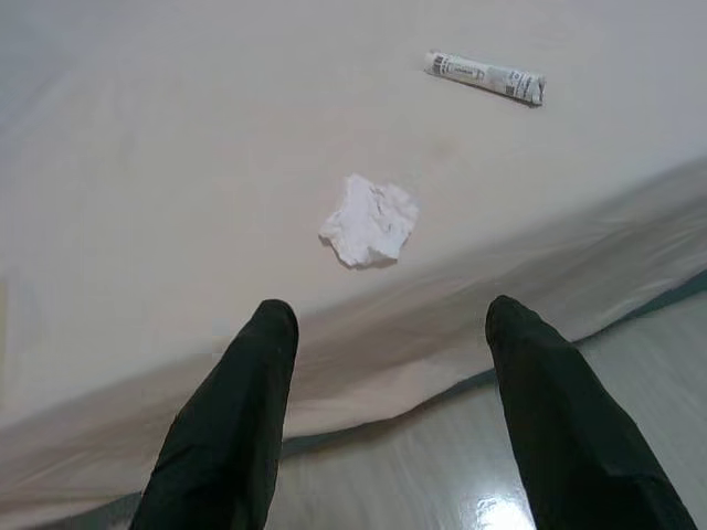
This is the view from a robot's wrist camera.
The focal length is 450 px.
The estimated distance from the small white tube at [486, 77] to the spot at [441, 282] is 234 mm.
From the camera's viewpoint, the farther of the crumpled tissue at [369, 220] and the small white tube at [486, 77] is the small white tube.
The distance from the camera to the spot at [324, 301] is 378 mm.
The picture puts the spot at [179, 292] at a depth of 392 mm.
